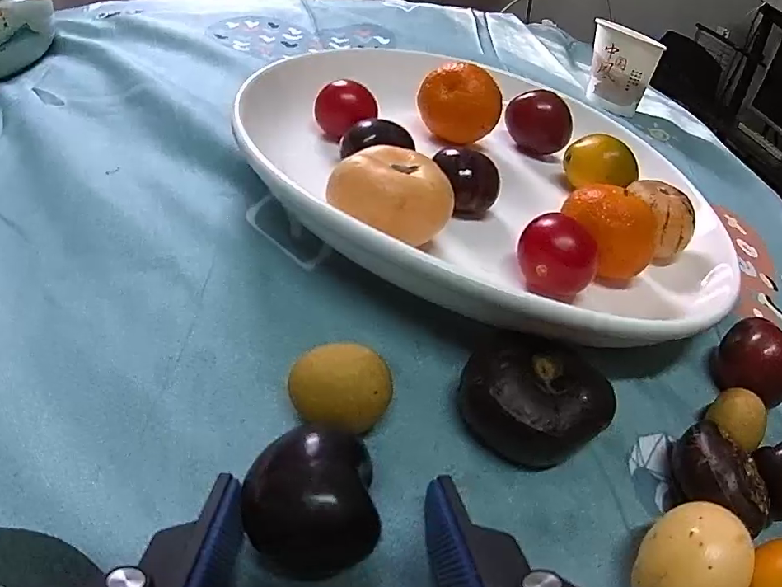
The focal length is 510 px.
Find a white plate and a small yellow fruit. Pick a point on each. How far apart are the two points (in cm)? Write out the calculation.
White plate: pixel (476, 279), depth ≈ 13.4 cm
Small yellow fruit: pixel (339, 387), depth ≈ 13.1 cm
Offset in the image plane ≈ 4.8 cm
Depth offset = 13.4 - 13.1 = 0.3 cm
Straight-line distance = √(offset in the image plane² + depth offset²) = √(4.8² + 0.3²) = 4.8 cm
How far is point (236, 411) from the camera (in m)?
0.142
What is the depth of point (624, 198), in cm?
17.6
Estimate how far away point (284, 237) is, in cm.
19.3
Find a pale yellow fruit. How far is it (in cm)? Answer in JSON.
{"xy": [695, 550], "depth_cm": 9.6}
